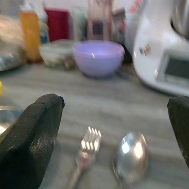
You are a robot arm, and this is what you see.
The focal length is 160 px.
whats closer to the camera the spot at pixel column 70, row 162 or the spot at pixel column 11, row 41
Reply in plain English.

Depth-wise, of the spot at pixel column 70, row 162 and the spot at pixel column 11, row 41, the nearer is the spot at pixel column 70, row 162.

In terms of distance from the camera, does the spot at pixel column 80, row 76 exceed the fork near column 85, row 151? (yes/no)

yes

Quick one: depth of the spot at pixel column 17, row 24? Reply in plain English.

The distance between the lens and the spot at pixel column 17, row 24 is 54.2 cm.

Tell me if the spot at pixel column 95, row 80 is nearer to the camera than 90 cm. (yes/no)

yes

